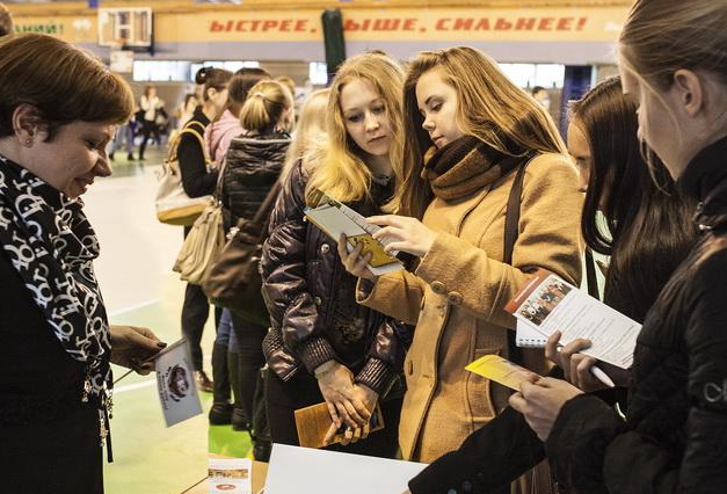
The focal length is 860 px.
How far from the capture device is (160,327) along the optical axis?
246 inches

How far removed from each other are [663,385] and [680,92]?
36 cm

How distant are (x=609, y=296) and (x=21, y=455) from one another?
108 cm

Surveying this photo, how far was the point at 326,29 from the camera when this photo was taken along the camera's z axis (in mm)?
13002

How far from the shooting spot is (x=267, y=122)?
4098 millimetres

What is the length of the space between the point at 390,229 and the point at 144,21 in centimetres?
1369

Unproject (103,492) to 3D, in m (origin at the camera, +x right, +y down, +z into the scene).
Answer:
(-0.48, 0.46, 1.57)

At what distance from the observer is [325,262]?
2.56m

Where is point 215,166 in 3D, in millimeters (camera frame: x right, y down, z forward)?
(-889, -483, 5106)

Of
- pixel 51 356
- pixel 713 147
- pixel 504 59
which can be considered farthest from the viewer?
pixel 504 59

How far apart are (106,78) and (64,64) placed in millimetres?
80

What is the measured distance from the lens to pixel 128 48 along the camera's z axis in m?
14.7

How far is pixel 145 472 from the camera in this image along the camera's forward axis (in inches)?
81.1

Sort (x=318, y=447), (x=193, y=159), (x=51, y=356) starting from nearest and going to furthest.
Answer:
(x=51, y=356)
(x=318, y=447)
(x=193, y=159)

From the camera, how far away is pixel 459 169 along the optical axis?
209 cm

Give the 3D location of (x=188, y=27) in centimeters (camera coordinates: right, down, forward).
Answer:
(-295, -370, 1439)

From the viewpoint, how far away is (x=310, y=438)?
2.42 m

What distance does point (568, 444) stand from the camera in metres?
1.13

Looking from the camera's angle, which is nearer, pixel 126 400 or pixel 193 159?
pixel 126 400

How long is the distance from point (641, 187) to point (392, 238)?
1.90ft

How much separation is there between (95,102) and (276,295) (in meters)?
1.24

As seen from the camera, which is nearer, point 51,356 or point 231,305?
point 51,356

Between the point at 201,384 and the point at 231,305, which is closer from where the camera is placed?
the point at 231,305
